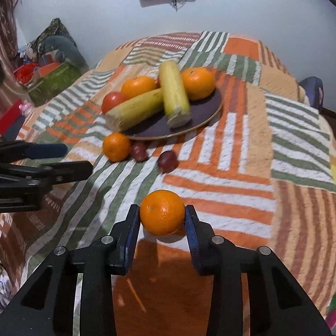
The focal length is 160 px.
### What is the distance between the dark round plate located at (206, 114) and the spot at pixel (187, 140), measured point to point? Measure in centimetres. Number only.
4.9

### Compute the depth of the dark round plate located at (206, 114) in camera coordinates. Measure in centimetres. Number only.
20.5

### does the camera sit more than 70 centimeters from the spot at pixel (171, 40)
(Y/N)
N

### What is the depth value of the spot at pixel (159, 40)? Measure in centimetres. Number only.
43.0

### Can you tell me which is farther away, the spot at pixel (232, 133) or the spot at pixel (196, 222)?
spot at pixel (232, 133)

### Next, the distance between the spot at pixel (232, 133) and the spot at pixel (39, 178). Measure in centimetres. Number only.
20.1

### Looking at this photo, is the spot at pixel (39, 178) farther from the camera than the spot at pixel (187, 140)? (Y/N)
N

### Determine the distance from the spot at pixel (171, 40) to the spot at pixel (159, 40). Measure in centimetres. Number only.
4.4

